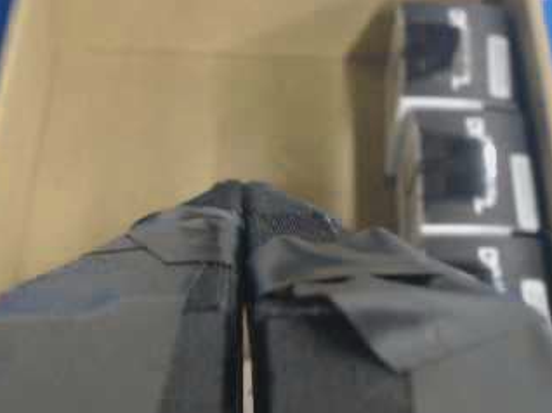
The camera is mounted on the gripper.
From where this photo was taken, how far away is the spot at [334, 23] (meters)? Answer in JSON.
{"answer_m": 0.517}

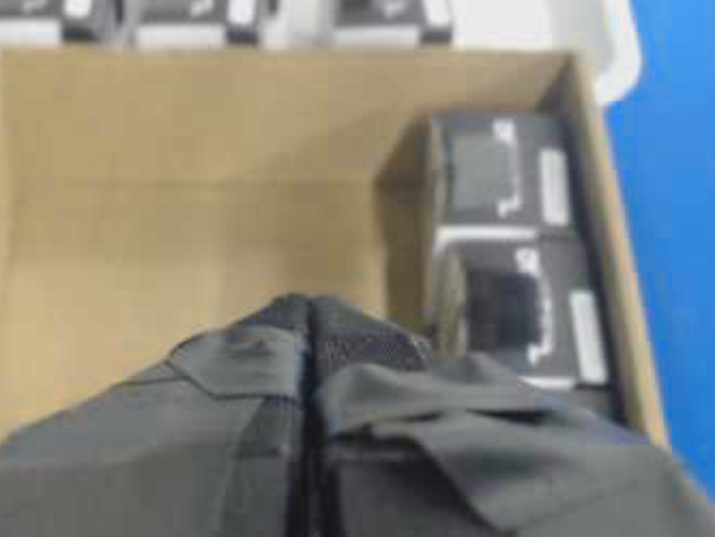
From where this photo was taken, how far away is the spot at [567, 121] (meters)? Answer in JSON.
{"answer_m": 0.506}

